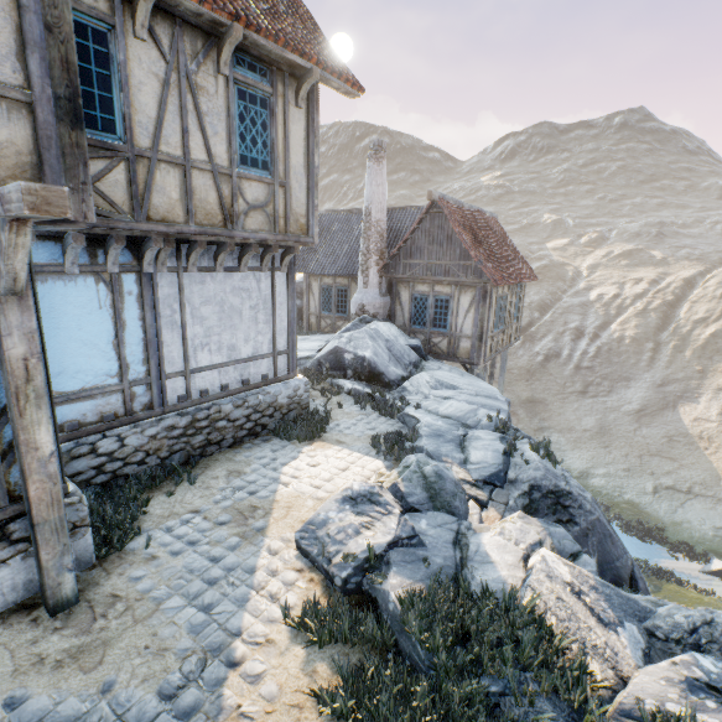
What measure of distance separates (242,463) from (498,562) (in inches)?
183

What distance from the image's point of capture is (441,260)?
14.5 metres

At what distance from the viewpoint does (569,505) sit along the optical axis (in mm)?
6451

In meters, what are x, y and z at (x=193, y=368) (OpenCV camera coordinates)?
(-3.00, 0.12, 7.17)

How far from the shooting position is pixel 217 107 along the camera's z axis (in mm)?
6064

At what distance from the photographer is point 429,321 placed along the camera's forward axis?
15.4 meters

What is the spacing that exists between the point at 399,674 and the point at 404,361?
9591 millimetres

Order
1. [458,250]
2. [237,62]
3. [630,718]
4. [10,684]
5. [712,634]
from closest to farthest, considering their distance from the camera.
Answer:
[630,718], [10,684], [712,634], [237,62], [458,250]

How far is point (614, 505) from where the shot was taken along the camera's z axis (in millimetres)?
22591

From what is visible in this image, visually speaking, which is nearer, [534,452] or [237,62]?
[237,62]

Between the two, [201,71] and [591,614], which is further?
[201,71]

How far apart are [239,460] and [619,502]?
23.9 meters

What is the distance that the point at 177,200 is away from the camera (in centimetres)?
586

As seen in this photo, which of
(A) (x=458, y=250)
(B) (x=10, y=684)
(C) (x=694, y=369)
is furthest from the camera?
(C) (x=694, y=369)

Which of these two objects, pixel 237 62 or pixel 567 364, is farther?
pixel 567 364

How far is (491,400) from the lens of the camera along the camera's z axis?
10.3m

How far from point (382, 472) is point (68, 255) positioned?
552 centimetres

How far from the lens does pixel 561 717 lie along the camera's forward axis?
3.32 metres

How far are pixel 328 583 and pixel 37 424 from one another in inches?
137

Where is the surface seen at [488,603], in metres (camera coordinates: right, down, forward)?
(1.28, 2.43, 4.02)

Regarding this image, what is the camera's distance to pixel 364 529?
5.01m

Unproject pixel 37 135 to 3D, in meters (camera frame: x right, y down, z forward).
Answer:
(-2.97, -2.07, 3.62)

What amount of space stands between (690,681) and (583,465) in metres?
26.1
